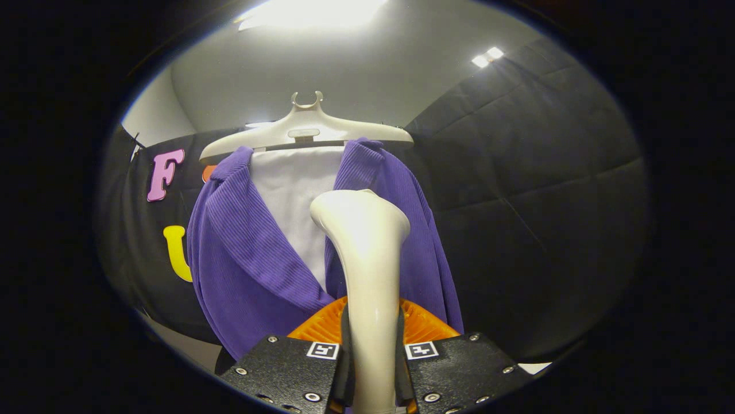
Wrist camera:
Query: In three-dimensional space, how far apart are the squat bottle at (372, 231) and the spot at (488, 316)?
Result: I can't see the squat bottle here.
Query: Give the pixel coordinates of the garment steamer.
Result: (365, 258)
